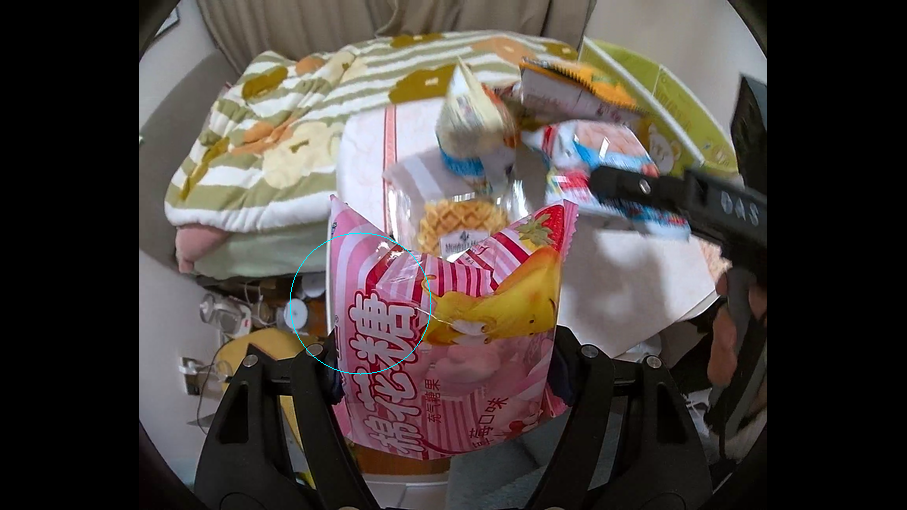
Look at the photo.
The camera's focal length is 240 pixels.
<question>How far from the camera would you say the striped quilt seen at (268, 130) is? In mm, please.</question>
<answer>566 mm</answer>
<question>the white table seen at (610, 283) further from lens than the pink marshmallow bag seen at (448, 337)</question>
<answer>yes</answer>
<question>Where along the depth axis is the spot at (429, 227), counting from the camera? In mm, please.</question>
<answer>210 mm</answer>
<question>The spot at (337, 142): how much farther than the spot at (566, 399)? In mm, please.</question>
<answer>467 mm</answer>
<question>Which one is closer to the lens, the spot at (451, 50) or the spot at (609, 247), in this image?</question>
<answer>the spot at (609, 247)</answer>
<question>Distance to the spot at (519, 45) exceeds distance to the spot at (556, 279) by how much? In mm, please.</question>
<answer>715 mm</answer>
